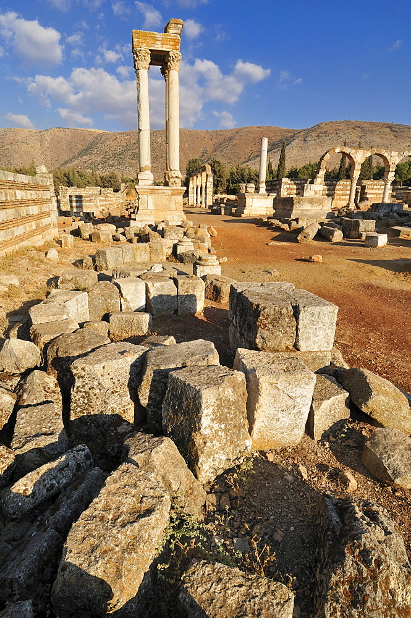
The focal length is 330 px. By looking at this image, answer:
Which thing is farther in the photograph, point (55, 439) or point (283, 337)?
point (283, 337)

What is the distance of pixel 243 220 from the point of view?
23.0m

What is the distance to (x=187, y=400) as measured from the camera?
271 centimetres

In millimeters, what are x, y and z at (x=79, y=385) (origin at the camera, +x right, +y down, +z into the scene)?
(-1211, 733, 3174)

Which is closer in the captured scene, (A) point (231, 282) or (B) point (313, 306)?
(B) point (313, 306)

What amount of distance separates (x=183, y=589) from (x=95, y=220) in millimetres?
22449

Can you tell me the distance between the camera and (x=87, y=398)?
10.5 feet

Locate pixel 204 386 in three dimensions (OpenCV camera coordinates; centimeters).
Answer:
(-1, 63, 267)

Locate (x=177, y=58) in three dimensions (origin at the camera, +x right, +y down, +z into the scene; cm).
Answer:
(-126, -1137, 1498)

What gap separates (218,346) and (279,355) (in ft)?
5.65

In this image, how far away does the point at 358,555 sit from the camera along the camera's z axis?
5.85 feet

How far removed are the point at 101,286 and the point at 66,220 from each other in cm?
1851

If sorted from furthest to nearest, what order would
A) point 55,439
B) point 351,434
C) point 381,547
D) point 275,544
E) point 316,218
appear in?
point 316,218, point 351,434, point 55,439, point 275,544, point 381,547

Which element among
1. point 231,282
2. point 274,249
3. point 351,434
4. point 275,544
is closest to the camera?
point 275,544

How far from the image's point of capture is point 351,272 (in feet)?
33.9

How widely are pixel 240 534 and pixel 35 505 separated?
147cm

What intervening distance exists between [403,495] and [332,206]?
29.1m

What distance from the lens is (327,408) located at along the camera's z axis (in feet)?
10.9

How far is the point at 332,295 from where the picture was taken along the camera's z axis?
805 centimetres

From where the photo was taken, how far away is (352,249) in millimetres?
14172

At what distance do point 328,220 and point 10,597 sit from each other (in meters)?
20.8

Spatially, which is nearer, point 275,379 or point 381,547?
point 381,547

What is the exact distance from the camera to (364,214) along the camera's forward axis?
2012 centimetres
